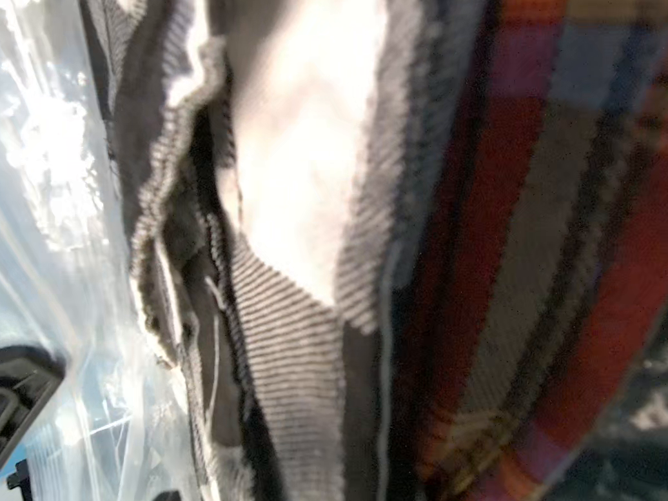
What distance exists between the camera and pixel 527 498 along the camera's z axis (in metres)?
0.075

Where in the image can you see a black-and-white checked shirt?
(294, 146)

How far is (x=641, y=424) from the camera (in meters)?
0.067

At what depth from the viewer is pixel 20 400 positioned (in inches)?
4.95

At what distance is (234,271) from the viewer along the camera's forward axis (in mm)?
80

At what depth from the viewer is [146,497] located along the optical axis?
23.6 cm
